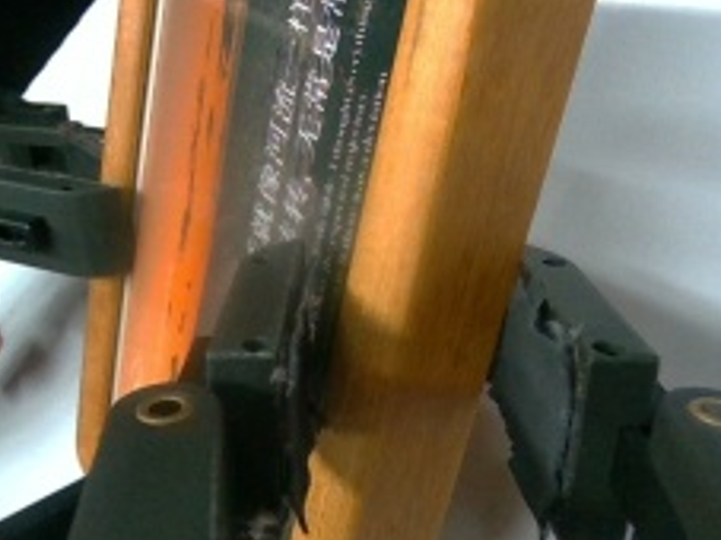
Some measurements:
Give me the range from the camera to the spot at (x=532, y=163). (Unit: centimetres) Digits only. 8.4
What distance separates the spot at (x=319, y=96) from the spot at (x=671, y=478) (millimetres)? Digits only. 62
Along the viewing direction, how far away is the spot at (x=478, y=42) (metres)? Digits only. 0.075
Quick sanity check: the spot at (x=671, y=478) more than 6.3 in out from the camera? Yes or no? No.
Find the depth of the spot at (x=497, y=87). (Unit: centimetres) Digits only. 7.8
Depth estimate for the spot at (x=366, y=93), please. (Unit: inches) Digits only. 3.4
